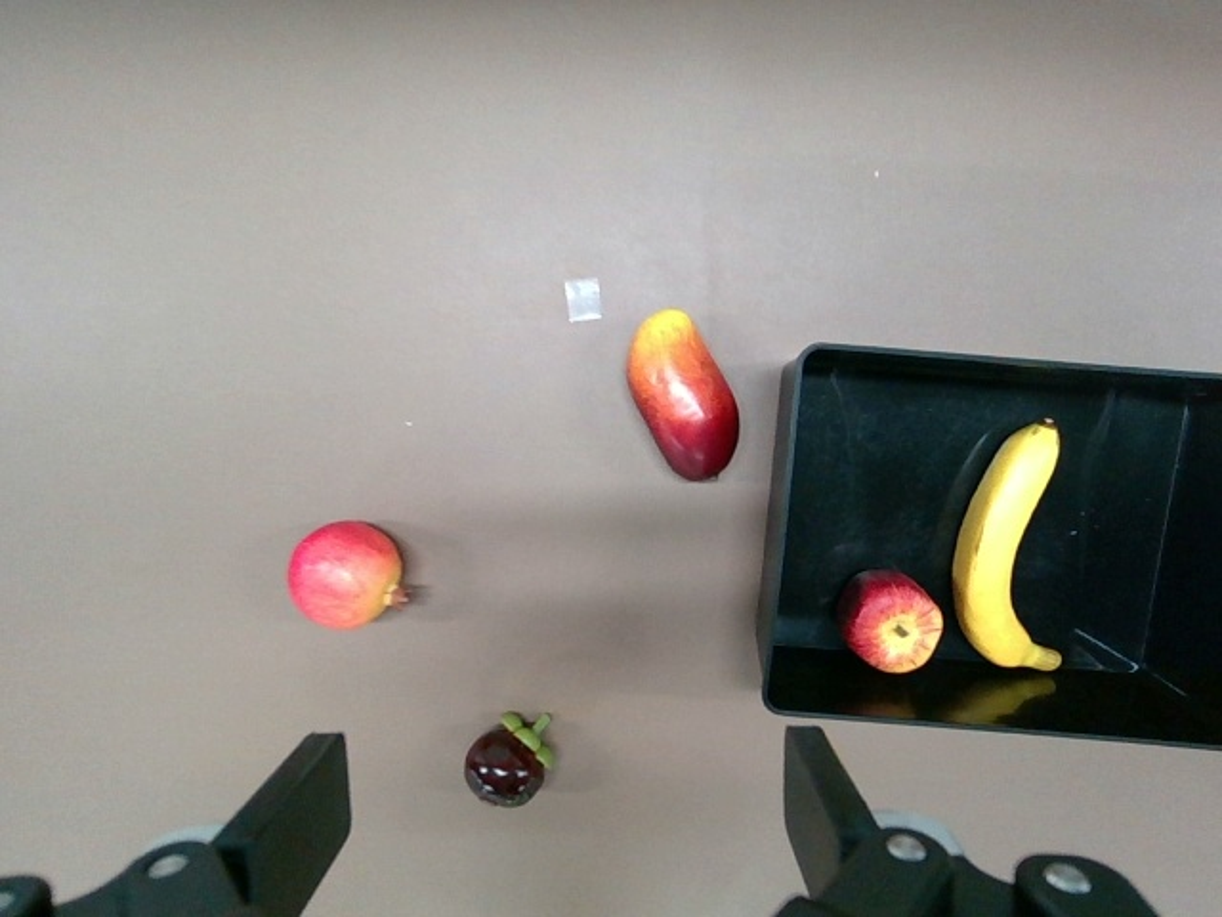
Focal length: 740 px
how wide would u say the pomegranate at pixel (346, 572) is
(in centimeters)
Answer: around 7.9 cm
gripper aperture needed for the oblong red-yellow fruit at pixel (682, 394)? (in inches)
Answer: around 2.4 in
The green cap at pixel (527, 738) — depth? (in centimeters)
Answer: around 56.2 cm
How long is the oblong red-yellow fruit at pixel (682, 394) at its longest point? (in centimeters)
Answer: around 11.6 cm
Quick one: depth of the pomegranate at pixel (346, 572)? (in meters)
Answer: around 0.515 m
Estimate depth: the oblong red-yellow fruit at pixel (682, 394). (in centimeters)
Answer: around 50.3 cm
